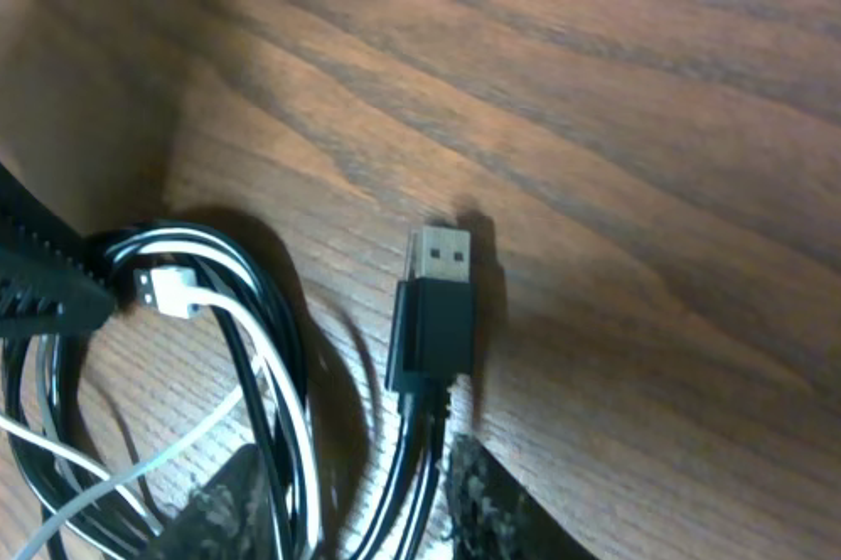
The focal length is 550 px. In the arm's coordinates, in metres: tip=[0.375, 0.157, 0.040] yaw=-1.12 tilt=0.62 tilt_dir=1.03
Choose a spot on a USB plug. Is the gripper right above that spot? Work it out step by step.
USB plug: pixel (437, 306)
Where the gripper would land: (404, 458)
Offset right in the picture ≈ 0.009 m
Offset up in the picture ≈ 0.035 m
Picture right, in the arm's axes = (cos(yaw), sin(yaw)) = (cos(-1.12), sin(-1.12)) = (0.436, -0.900)
Picture up, in the arm's axes = (-sin(yaw), cos(yaw)) = (0.900, 0.436)
Move = offset right * picture right + offset up * picture up = 0.009 * (0.436, -0.900) + 0.035 * (0.900, 0.436) = (0.035, 0.007) m
Goal = tip + move = (0.375, 0.157) + (0.035, 0.007) = (0.410, 0.164) m
Length of the move = sqrt(0.035^2 + 0.007^2) = 0.036 m
Lined up (within 0.02 m)? 0.036 >= 0.02, so no
